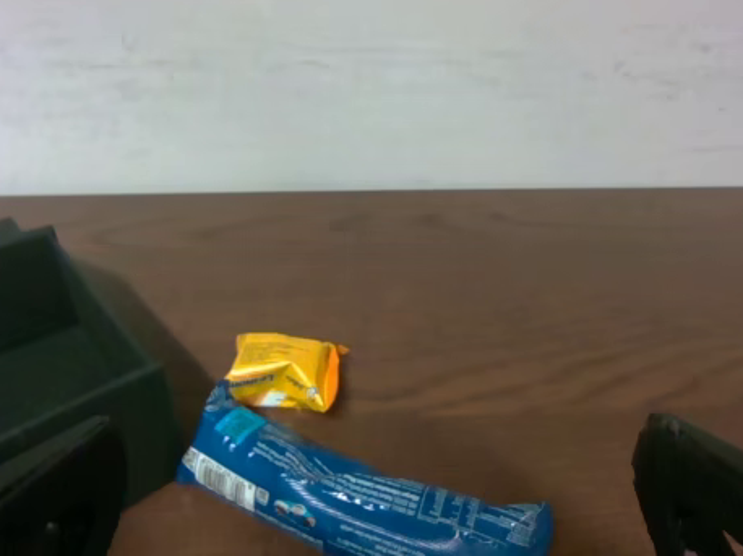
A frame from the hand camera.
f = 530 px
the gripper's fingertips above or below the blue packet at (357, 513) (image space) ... above
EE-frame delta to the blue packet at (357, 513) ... left 0.8 centimetres / down 11.8 centimetres / forward 8.6 centimetres
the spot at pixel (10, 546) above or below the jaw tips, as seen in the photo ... below
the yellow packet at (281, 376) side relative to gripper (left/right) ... left
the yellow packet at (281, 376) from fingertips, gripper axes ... left 5.7 centimetres / down 11.8 centimetres / forward 18.0 centimetres
